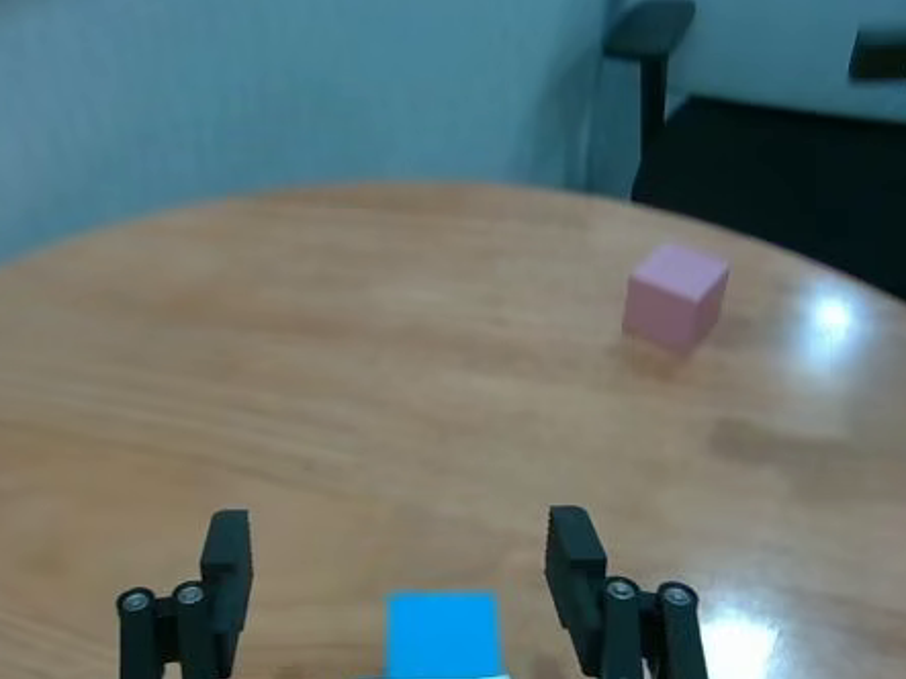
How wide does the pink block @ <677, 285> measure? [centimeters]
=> about 3.9 cm
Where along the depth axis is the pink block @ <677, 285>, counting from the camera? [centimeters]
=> about 32.4 cm
